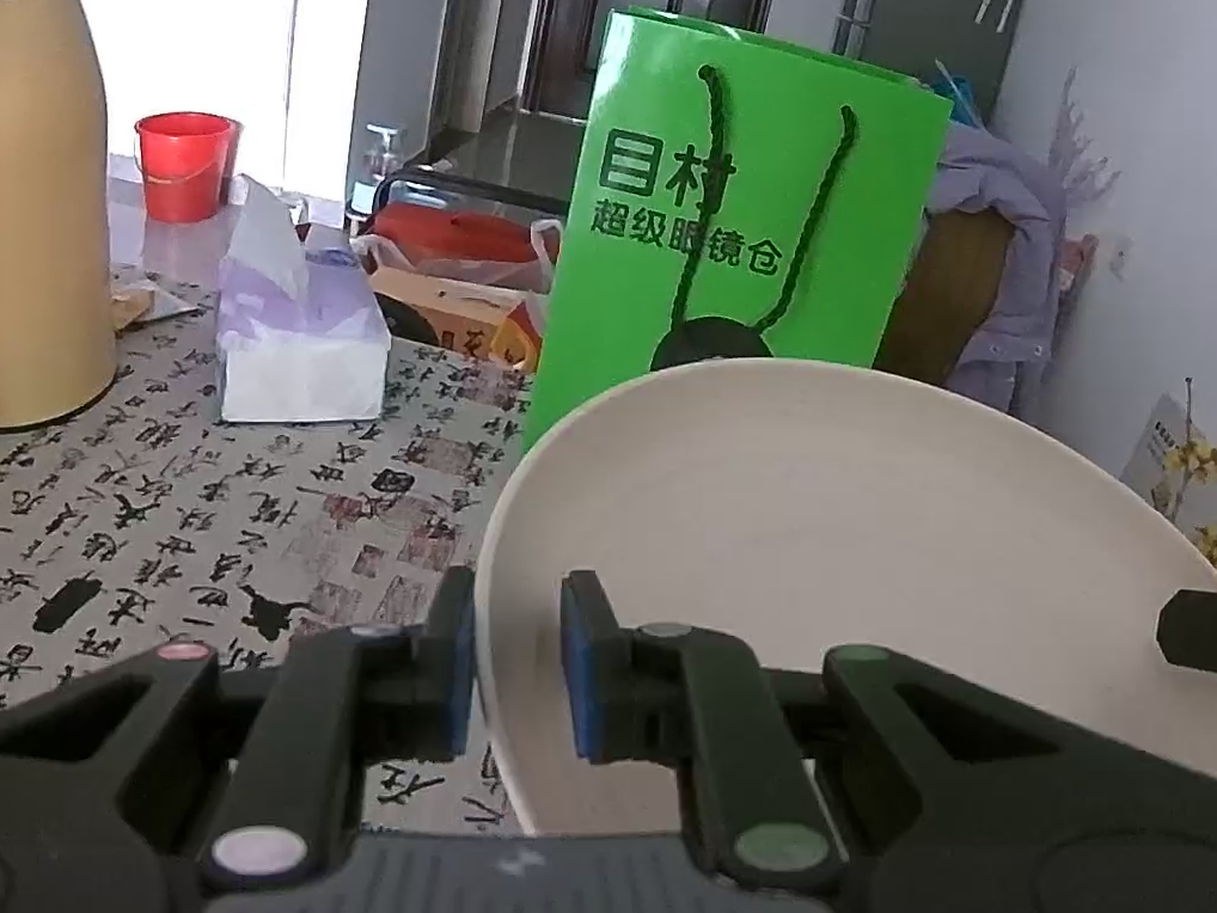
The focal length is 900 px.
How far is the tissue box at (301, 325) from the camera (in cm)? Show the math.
Physical span ≈ 10.8 cm
Edges: (216, 325), (385, 325)
Span in pixels = 385 - 216 = 169 px
Distance from the camera = focal length * physical span / span in pixels = 900 * 10.8 / 169 = 57.5 cm
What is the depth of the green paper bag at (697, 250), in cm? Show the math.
Physical span ≈ 18.1 cm
Edges: (566, 223), (896, 291)
Span in pixels = sqrt((896 - 566)^2 + (291 - 223)^2) = 337 px
Distance from the camera = focal length * physical span / span in pixels = 900 * 18.1 / 337 = 48.3 cm
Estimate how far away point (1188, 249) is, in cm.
141.5
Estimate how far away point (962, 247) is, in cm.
108.3
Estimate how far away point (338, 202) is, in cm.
300.4
